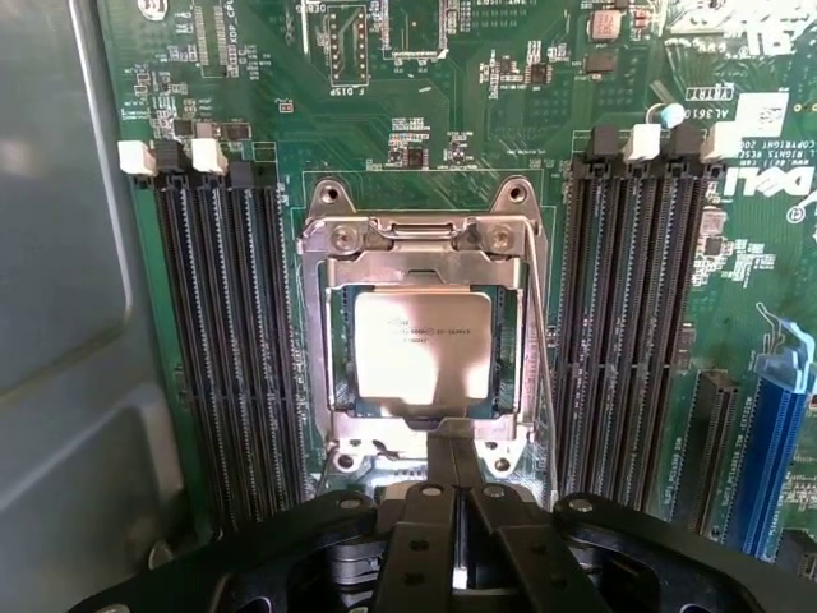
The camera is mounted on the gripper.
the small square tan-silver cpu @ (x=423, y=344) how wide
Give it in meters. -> 0.042 m
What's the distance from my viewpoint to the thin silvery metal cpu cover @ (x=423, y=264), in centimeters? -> 15.0 cm
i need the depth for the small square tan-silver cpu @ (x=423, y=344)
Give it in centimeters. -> 15.7 cm
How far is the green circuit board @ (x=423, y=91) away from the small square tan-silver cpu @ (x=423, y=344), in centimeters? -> 7.4 cm
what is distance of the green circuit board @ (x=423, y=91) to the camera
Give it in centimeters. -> 14.1 cm
